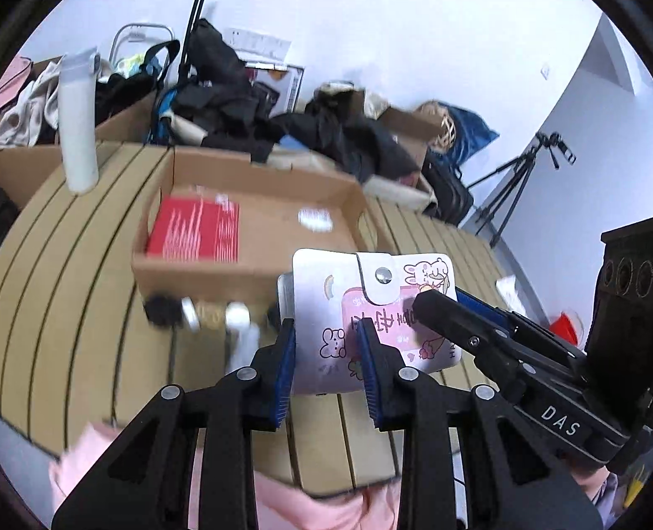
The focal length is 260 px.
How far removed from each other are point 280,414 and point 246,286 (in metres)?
0.200

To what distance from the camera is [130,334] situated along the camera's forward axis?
0.199 m

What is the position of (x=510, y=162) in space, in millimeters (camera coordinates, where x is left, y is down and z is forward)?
(-877, -481, 918)

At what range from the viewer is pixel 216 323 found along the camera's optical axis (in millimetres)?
252

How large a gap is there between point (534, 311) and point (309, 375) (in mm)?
2509

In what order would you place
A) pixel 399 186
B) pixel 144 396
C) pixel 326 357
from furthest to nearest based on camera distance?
pixel 399 186, pixel 144 396, pixel 326 357

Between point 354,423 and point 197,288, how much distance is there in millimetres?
219

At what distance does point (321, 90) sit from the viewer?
2.351 ft

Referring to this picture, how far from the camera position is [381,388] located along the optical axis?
0.073m

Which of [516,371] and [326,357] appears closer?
[516,371]

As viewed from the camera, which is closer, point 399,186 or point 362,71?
point 399,186

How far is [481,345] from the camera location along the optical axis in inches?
3.86

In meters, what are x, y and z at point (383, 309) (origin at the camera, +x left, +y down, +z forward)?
(-0.030, 0.023, 0.131)

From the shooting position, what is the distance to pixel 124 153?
1.124 ft

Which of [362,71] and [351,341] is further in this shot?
[362,71]

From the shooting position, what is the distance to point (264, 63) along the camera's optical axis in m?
0.635

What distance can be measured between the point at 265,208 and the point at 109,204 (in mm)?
254

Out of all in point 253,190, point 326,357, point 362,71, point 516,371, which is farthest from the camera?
point 362,71

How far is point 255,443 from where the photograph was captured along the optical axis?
190 millimetres

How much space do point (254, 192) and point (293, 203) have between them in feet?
0.225

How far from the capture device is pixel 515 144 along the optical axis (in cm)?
100.7

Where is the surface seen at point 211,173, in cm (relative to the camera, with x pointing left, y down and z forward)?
(17.7, -13.9, 35.0)

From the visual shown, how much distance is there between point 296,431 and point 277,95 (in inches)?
36.02
